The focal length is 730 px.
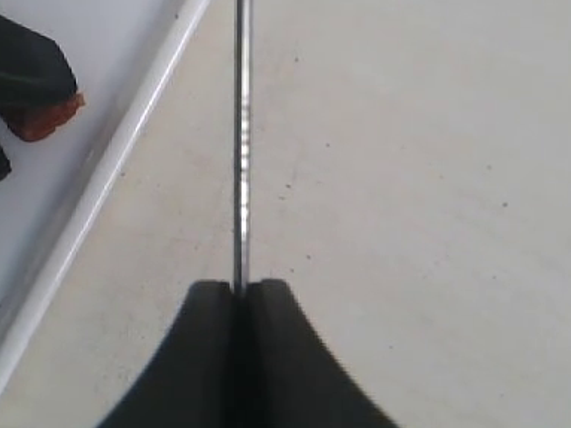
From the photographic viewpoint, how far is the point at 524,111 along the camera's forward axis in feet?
0.663

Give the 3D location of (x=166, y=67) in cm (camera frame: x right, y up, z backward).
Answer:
(-3.7, 4.5, -22.4)

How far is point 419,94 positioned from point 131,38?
94 millimetres

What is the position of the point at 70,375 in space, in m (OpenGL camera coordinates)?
(-0.066, -0.049, -0.228)

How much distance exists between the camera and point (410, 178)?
0.682 ft

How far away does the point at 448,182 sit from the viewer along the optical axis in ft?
0.674

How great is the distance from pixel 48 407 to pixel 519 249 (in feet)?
0.476

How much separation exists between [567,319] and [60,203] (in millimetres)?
150

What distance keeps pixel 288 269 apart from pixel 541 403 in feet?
0.235

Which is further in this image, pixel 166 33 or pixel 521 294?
pixel 166 33

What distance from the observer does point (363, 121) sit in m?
0.213

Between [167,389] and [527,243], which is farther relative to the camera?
[527,243]

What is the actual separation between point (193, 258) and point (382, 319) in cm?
5.8

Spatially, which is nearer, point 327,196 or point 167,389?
point 167,389

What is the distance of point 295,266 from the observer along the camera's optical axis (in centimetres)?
21.4

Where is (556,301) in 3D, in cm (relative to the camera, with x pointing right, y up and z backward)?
(6.8, -2.2, -19.6)

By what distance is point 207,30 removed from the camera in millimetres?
228

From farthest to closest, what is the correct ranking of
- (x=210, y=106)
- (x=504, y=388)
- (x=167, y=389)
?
(x=210, y=106)
(x=504, y=388)
(x=167, y=389)

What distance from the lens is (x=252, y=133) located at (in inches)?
8.70

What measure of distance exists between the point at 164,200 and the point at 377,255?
0.067 metres

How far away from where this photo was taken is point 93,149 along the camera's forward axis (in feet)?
0.763

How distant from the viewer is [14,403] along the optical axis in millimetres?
232

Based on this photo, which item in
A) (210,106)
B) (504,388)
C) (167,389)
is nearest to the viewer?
(167,389)
